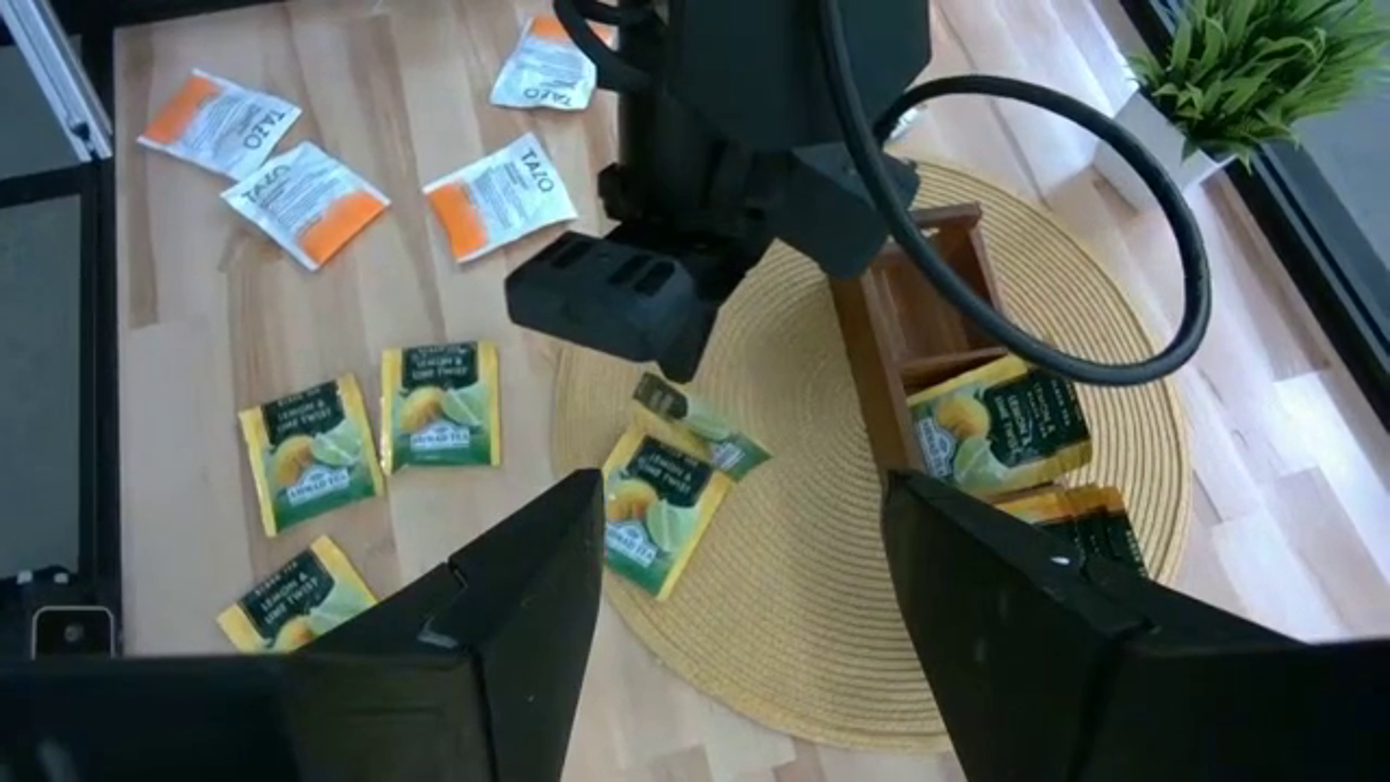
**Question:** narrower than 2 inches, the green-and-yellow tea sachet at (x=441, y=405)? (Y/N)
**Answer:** N

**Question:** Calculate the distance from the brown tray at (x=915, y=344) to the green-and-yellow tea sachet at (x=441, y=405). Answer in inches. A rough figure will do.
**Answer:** The straight-line distance between the brown tray at (x=915, y=344) and the green-and-yellow tea sachet at (x=441, y=405) is 11 inches.

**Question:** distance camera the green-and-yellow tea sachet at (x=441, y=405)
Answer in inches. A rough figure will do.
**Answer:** In this image, the depth of the green-and-yellow tea sachet at (x=441, y=405) is roughly 16 inches.

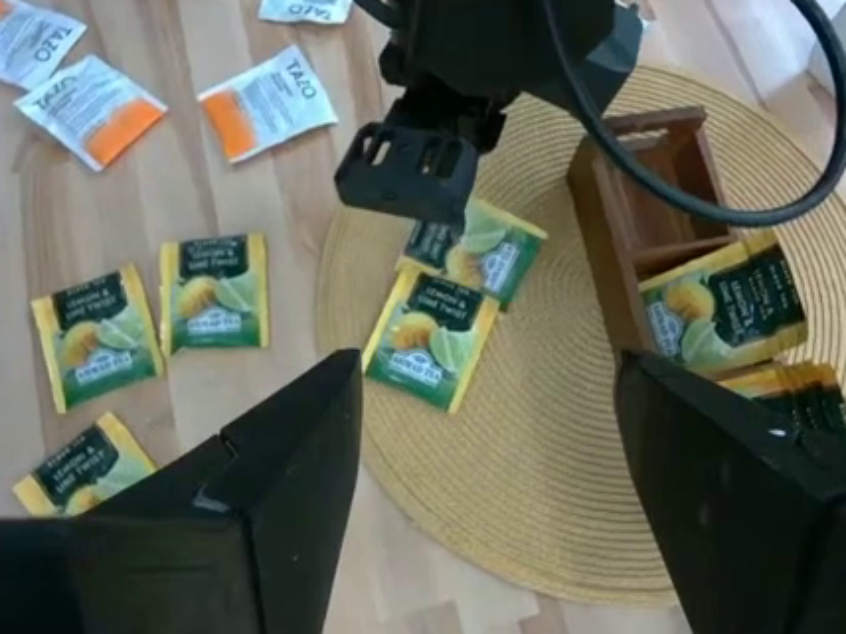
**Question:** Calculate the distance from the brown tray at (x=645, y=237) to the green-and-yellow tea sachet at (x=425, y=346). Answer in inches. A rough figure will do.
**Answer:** The straight-line distance between the brown tray at (x=645, y=237) and the green-and-yellow tea sachet at (x=425, y=346) is 6 inches.

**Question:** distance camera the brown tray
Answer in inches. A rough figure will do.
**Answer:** In this image, the depth of the brown tray is roughly 16 inches.

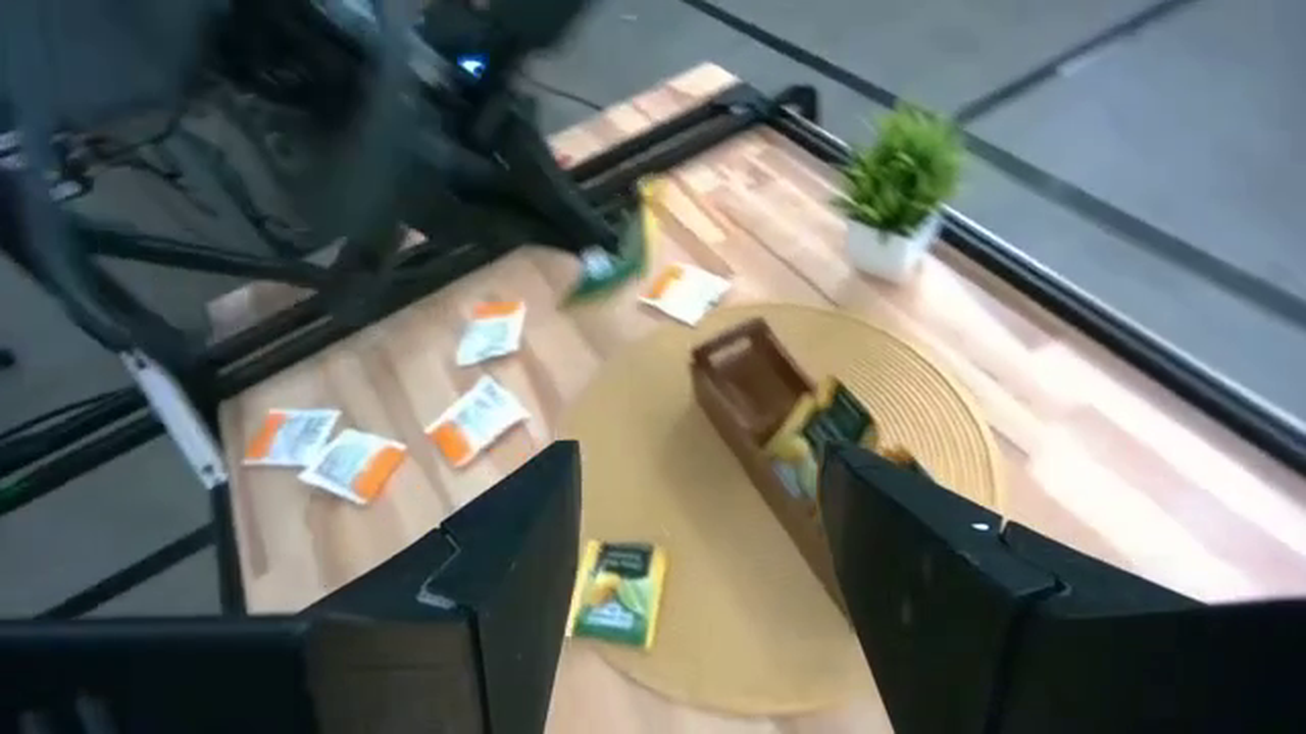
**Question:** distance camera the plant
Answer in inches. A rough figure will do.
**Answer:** In this image, the depth of the plant is roughly 22 inches.

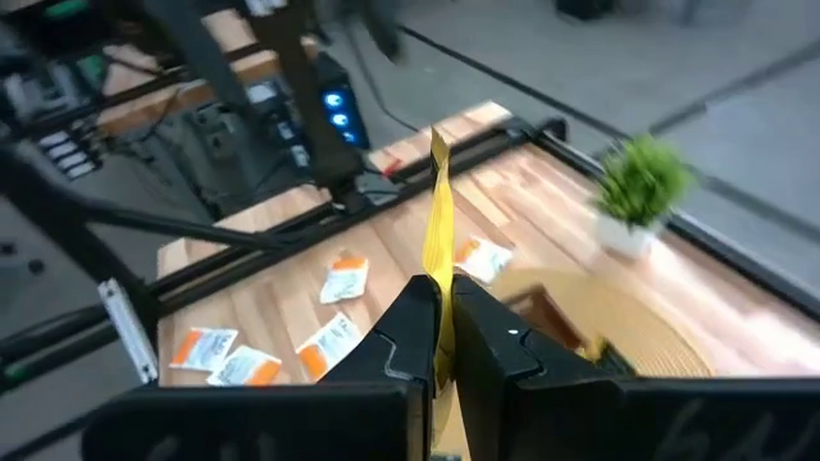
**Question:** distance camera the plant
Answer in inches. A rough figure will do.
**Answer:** In this image, the depth of the plant is roughly 19 inches.

